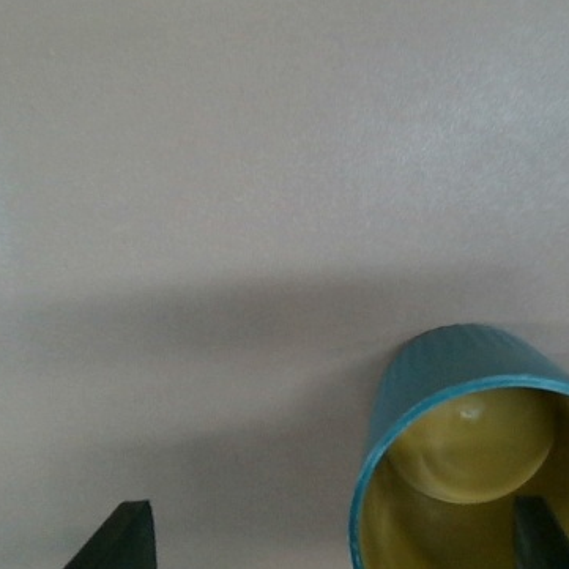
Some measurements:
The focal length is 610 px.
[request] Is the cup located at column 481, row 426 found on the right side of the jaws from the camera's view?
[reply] Yes.
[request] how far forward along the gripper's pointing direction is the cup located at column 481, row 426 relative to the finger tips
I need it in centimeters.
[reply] 7.4
